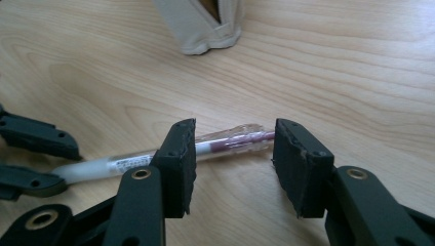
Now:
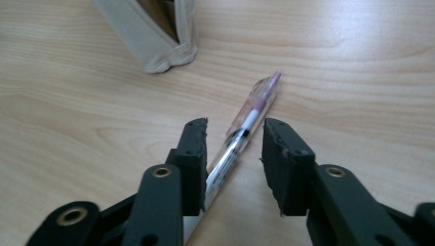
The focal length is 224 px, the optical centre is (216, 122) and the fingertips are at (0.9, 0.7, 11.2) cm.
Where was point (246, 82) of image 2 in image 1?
[291, 75]
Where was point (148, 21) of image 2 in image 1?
out of view
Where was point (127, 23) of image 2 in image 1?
out of view
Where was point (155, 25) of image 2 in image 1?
[196, 1]
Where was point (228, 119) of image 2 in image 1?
[261, 115]
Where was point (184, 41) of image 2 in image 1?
[226, 22]
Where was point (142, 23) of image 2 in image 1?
out of view
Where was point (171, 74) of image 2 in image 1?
[208, 57]
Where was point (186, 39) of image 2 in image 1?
[228, 20]
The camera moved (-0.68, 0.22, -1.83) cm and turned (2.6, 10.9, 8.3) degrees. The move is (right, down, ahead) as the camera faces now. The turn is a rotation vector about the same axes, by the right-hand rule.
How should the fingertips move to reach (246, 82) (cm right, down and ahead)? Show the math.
Same point in image 1: (291, 75)
Lens distortion: small
Without the rotation = (291, 75) rotated by (-2.6, -10.9, -8.3) degrees = (239, 80)
Parallax in x = 239 - 246 = -7 px, too small to triangulate
Estimated depth: about 16.2 cm
Right of the camera = (x - centre x) * depth / focal length = (246 - 216) * 16.2 / 224 = 2.2 cm
Down from the camera = (y - centre y) * depth / focal length = (82 - 122) * 16.2 / 224 = -2.9 cm
Offset = (right, down, depth) - fingertips = (2.2, -2.9, 16.2) - (0.9, 0.7, 11.2) = (1.3, -3.6, 5.0) cm
Between the fingers? no
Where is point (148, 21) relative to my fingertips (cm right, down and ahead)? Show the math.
Same point in image 1: out of view, so can't triangulate
Estimated depth: about 14.6 cm
Right of the camera = (x - centre x) * depth / focal length = (148 - 216) * 14.6 / 224 = -4.4 cm
Down from the camera = (y - centre y) * depth / focal length = (21 - 122) * 14.6 / 224 = -6.6 cm
Offset = (right, down, depth) - fingertips = (-4.4, -6.6, 14.6) - (0.9, 0.7, 11.2) = (-5.3, -7.3, 3.4) cm
Between the fingers? no
